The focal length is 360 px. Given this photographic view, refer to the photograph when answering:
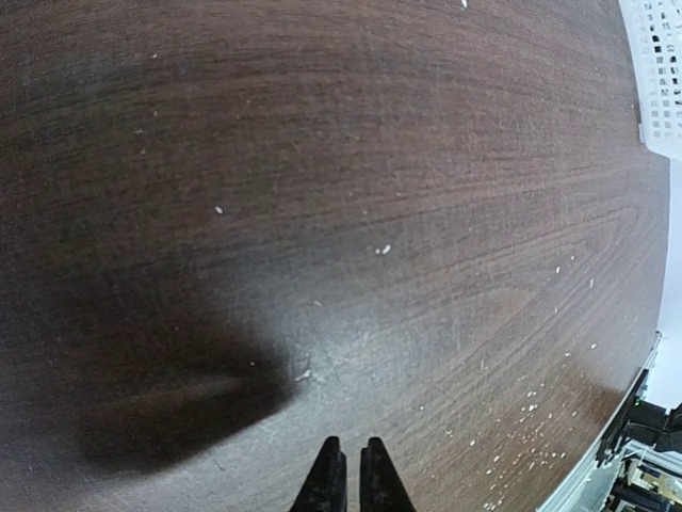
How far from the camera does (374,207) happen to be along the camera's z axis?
0.112 meters

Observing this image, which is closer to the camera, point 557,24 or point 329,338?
point 329,338

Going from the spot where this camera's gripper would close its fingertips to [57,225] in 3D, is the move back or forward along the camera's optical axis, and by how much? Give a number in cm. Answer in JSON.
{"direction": "back", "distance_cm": 2.8}

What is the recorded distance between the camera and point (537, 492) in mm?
260

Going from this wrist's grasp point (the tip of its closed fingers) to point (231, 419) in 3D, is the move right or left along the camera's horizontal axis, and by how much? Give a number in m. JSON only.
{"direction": "left", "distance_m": 0.037}

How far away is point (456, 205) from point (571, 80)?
14.1 centimetres

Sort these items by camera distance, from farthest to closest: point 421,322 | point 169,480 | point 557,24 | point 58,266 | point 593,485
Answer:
point 593,485 → point 557,24 → point 421,322 → point 169,480 → point 58,266

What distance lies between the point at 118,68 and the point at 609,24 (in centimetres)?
36.7

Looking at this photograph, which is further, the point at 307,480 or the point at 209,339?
the point at 209,339

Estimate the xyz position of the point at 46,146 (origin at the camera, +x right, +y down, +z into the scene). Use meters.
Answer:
(-0.072, -0.028, 0.060)

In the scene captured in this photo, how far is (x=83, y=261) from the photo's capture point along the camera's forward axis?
0.070m

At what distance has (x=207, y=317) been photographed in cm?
8.9

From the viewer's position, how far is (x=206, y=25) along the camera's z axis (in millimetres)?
75

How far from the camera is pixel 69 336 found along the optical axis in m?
0.070

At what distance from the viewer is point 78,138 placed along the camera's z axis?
2.54 inches

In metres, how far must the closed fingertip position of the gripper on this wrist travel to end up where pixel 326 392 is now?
0.025

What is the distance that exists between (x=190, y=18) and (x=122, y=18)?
0.060 ft

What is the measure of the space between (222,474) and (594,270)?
261 millimetres

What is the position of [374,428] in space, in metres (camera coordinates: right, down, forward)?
(0.009, 0.062, 0.128)

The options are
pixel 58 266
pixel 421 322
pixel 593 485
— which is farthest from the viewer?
pixel 593 485

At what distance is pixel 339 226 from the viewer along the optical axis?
10.6 cm

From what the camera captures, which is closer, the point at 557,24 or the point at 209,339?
the point at 209,339

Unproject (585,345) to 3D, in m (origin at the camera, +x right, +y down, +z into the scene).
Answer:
(0.187, 0.062, 0.238)

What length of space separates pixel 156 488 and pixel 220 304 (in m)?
0.064

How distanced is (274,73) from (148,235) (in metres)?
0.054

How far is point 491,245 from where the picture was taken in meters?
0.147

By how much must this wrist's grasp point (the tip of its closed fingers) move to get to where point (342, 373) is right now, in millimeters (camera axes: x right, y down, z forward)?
(-4, -18, 22)
